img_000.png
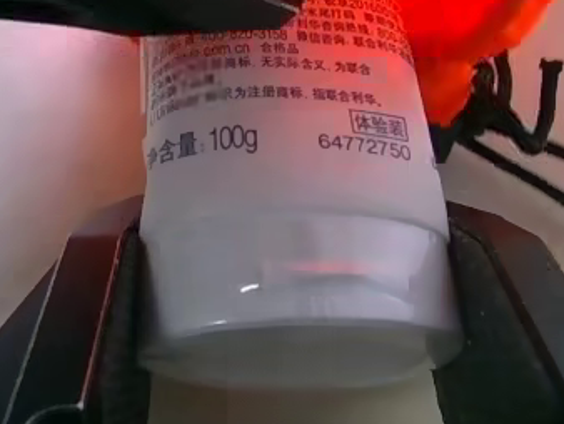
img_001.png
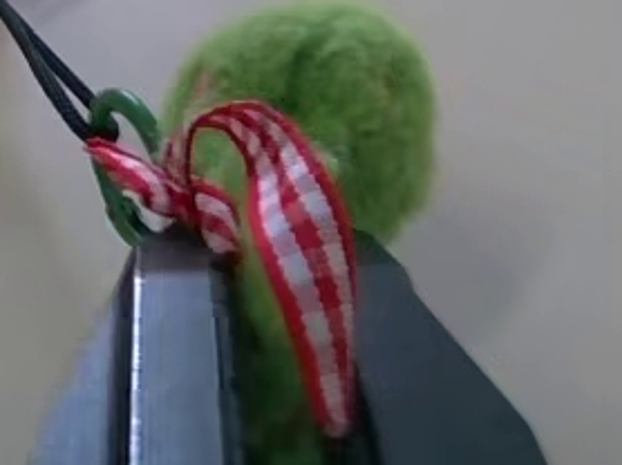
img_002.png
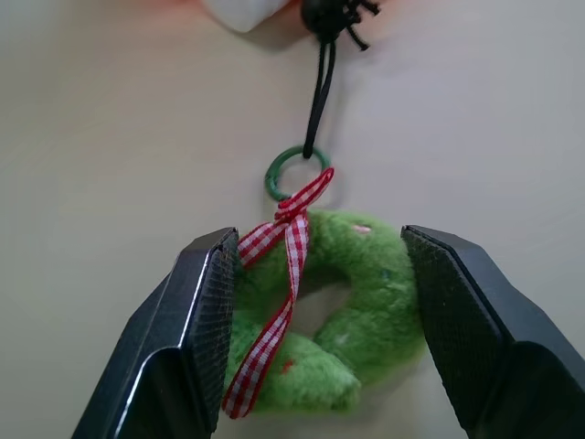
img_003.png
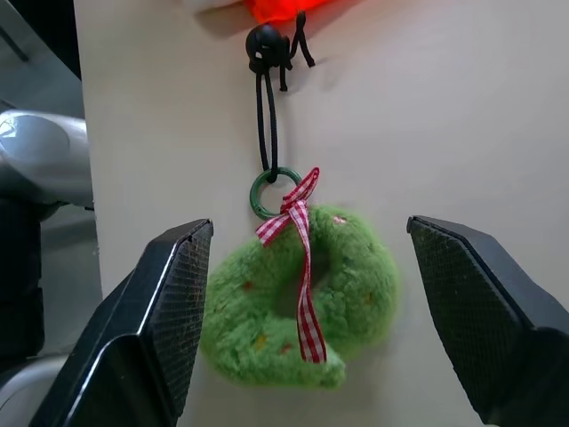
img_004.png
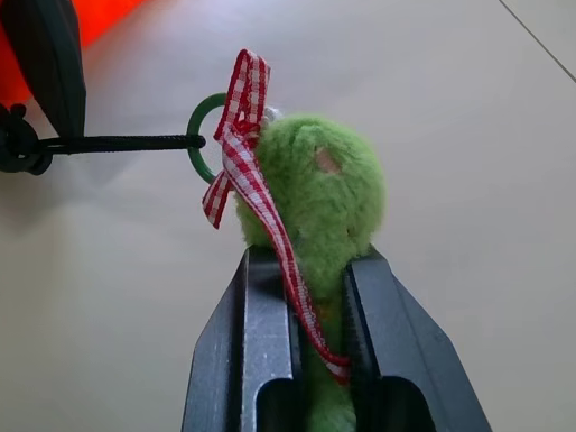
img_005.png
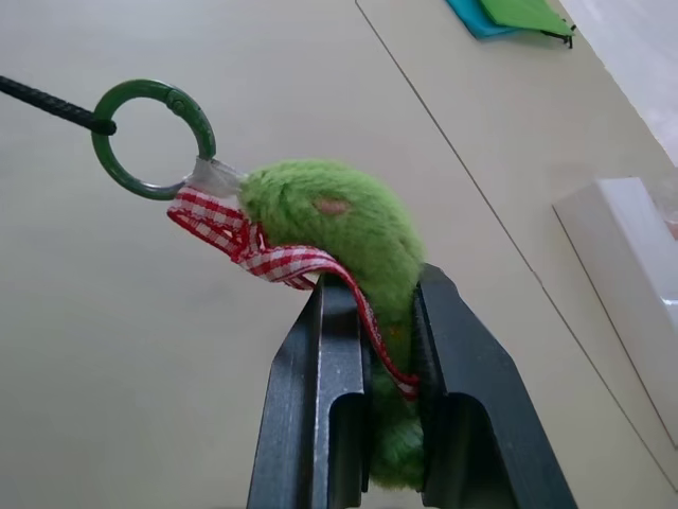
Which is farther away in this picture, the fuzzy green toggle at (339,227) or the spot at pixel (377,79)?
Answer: the spot at pixel (377,79)
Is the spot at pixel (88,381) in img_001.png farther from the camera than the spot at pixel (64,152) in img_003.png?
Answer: no
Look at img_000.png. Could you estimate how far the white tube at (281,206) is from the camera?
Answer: ~75 mm
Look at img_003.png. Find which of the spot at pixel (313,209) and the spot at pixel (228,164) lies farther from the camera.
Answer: the spot at pixel (228,164)
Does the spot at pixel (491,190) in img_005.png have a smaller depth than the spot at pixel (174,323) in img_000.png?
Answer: no
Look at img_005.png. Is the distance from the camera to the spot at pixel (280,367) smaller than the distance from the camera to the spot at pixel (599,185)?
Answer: yes
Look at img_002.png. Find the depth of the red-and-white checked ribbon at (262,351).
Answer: ~86 mm
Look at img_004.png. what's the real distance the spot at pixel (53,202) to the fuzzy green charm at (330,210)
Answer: ~108 mm
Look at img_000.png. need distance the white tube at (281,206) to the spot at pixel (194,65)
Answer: ~23 mm
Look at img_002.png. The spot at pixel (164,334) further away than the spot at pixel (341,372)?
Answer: no
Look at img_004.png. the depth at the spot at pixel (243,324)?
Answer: ~64 mm
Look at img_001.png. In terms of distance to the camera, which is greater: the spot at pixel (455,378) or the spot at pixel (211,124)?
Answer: the spot at pixel (211,124)
